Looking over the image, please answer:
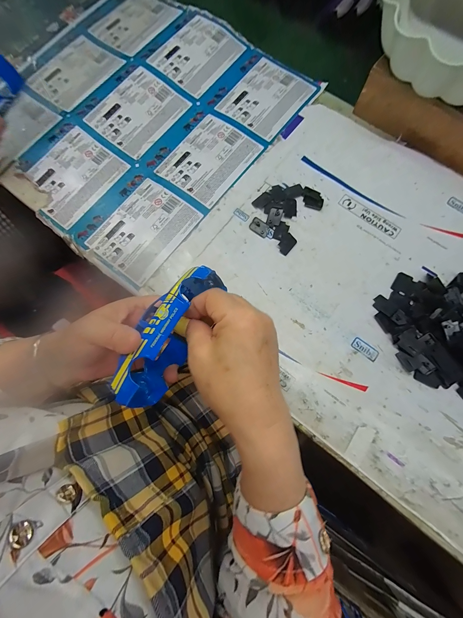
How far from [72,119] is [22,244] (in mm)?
391

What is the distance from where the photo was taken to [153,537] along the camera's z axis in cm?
17.6

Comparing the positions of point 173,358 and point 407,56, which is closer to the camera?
point 173,358

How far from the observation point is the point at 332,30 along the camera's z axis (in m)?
0.466

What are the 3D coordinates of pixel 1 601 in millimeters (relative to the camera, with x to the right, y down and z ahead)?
(-113, 144, 122)

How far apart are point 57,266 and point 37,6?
50.0 cm

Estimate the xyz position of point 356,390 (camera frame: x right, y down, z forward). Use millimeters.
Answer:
(149, 97, 294)

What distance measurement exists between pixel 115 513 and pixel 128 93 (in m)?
0.539

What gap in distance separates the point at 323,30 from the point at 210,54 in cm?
24.2

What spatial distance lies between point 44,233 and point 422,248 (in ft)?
2.663

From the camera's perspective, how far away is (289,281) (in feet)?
1.071

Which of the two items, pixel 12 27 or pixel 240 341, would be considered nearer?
pixel 240 341

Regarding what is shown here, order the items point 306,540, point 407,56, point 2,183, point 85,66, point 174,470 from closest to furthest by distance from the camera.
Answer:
1. point 306,540
2. point 174,470
3. point 407,56
4. point 2,183
5. point 85,66

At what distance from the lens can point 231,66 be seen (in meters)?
0.412

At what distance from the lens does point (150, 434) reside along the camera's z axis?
255mm

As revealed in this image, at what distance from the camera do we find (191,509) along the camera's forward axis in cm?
21.4

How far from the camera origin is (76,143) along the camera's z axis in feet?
1.238

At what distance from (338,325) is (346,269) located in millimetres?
79

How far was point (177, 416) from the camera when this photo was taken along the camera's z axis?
324 mm

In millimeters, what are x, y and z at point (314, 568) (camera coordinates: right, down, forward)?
(55, 171, 163)

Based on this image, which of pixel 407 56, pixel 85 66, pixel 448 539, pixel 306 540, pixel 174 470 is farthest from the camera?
pixel 85 66

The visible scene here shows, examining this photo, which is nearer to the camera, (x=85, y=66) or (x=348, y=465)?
(x=348, y=465)

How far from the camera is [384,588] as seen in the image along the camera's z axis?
41.8cm
